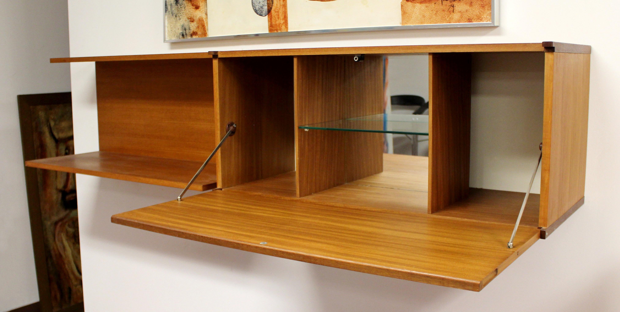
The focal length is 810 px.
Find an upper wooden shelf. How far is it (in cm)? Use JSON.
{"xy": [347, 49], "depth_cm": 180.3}
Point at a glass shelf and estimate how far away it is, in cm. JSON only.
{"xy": [379, 124], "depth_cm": 195.6}
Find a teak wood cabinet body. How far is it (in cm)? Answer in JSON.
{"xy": [330, 168], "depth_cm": 206.1}
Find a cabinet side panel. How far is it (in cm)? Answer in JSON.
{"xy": [563, 134], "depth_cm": 167.7}
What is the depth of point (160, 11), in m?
2.531
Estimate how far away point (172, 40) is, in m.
2.473
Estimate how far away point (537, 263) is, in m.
1.938
